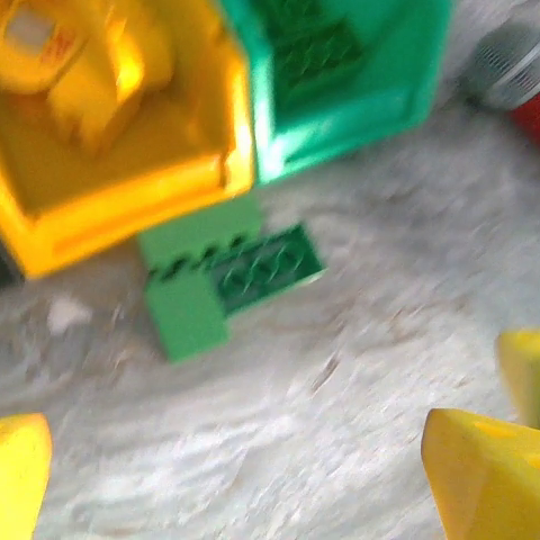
(1) To keep the part of the green container at (x=358, y=113) in view, which half of the photo should you cover, the left or right?
[1] left [2] right
Solution: [1]
(2) With the camera turning rightward, would whatever is at the centre of the current view leave the shot later or earlier than the green container at (x=358, y=113)?
[1] earlier [2] later
Solution: [1]
